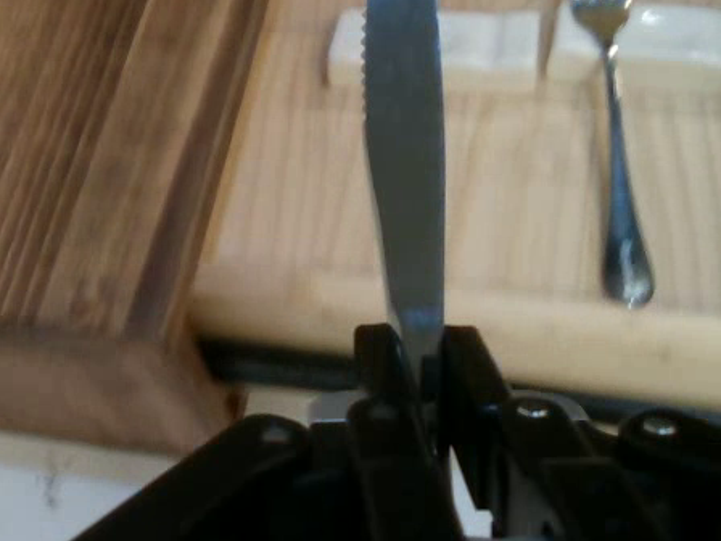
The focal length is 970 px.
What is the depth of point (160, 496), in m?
0.118
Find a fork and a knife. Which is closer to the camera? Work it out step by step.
Fork: at (601, 2), depth ≈ 49.3 cm
Knife: at (403, 55), depth ≈ 16.5 cm
Comparison: 16.5 < 49.3
Answer: knife
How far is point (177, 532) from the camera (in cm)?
11.1
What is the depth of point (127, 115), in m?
0.397
